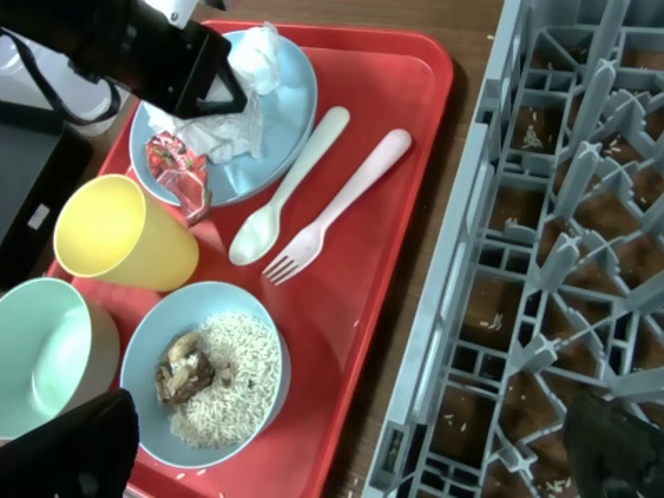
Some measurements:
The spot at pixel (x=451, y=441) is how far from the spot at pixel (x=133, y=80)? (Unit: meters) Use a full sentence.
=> distance from the spot at pixel (x=133, y=80) to the spot at pixel (x=451, y=441) is roughly 0.31 meters
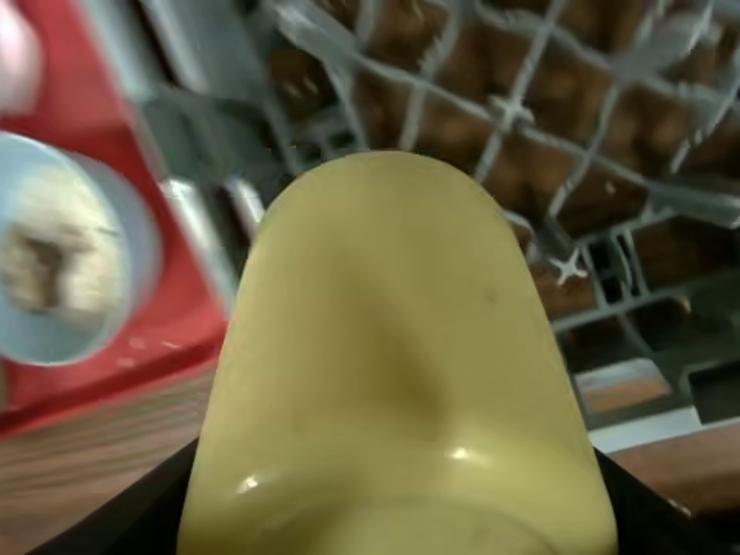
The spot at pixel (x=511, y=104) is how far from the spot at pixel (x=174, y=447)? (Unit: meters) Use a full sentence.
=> distance from the spot at pixel (x=174, y=447) to the spot at pixel (x=511, y=104) is roughly 0.29 meters
